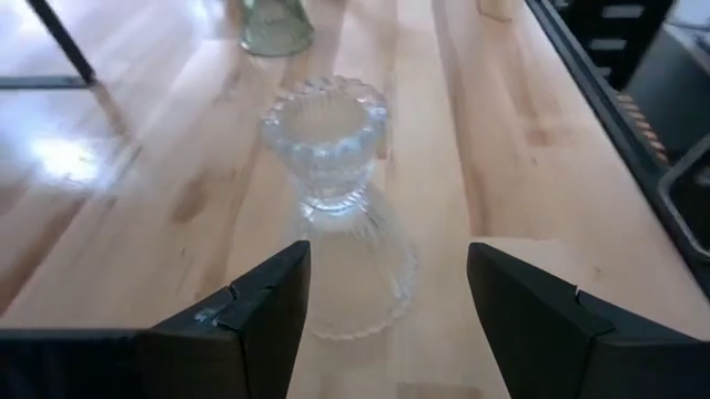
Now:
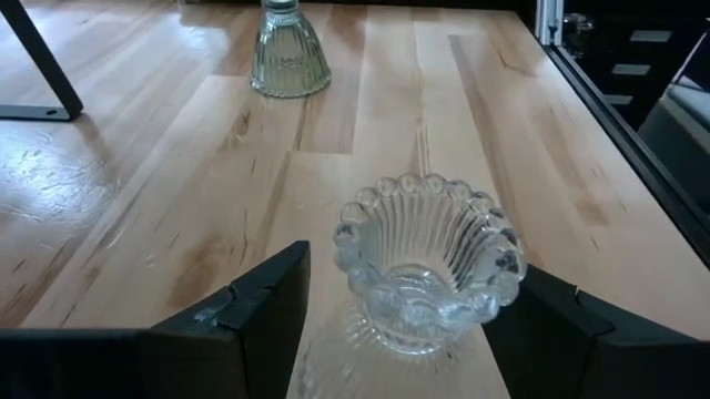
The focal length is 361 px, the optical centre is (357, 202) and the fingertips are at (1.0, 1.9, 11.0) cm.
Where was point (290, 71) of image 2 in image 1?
[274, 32]
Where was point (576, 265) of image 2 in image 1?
[515, 181]
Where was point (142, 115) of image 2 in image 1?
[147, 79]
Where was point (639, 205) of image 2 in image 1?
[585, 131]
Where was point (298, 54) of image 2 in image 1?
[281, 16]
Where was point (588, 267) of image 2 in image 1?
[526, 182]
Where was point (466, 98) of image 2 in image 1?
[438, 47]
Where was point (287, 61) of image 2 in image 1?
[271, 23]
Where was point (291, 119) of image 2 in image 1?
[276, 75]
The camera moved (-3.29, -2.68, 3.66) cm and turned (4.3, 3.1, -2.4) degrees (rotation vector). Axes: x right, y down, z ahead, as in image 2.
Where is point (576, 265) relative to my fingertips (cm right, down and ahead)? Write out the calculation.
Match in image 1: (515, 181)
Lens distortion: small
Without the rotation = (515, 181) rotated by (-4.3, -3.1, 2.4) degrees = (492, 214)
Parallax in x = 492 - 576 = -84 px
Pixels from centre = 492 - 357 = 135 px
Depth = (focal length × move right - pixels from centre × move ahead) / parallax = (361 × (-3.29) - 135 × 3.66) / (-84) = (-1187.69 - 494.1) / (-84) = -1681.79 / (-84) = 20.0 cm
Right of the camera ≈ 12.3 cm
Down from the camera ≈ 3.5 cm
From the fingertips = (right, down, depth) - fingertips = (12.3, 3.5, 20.0) - (1.0, 1.9, 11.0) = (11.3, 1.6, 9.0) cm
Between the fingers? no
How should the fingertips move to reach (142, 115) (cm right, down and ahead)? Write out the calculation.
Match in image 1: (147, 79)
Lens distortion: small, but the parallax is too slight for a reliable depth
Estimated depth ≈ 27.9 cm
Right of the camera ≈ -16.8 cm
Down from the camera ≈ -6.8 cm
From the fingertips = (right, down, depth) - fingertips = (-16.8, -6.8, 27.9) - (1.0, 1.9, 11.0) = (-17.8, -8.7, 16.9) cm
Between the fingers? no
